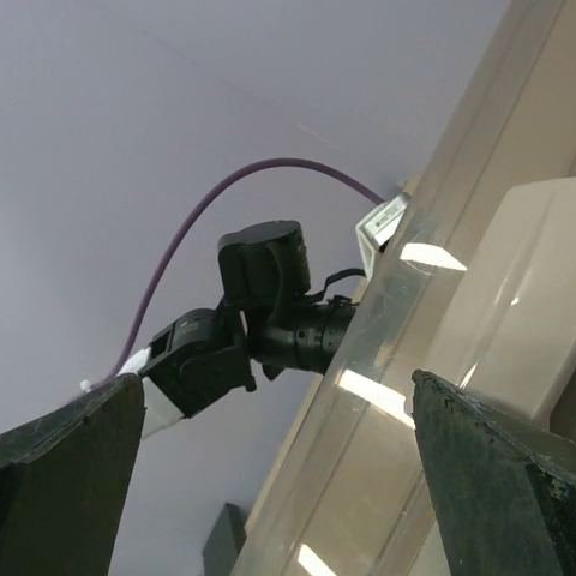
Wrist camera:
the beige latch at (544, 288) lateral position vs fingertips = right by 8.6 centimeters
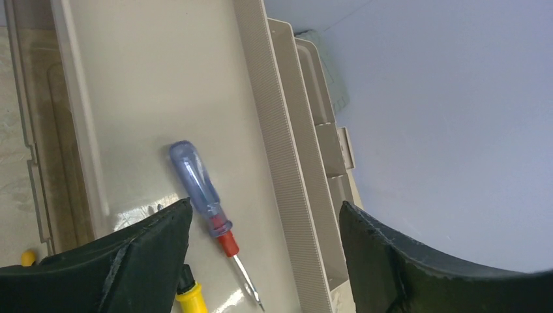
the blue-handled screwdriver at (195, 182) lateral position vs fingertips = left by 5.8 centimeters
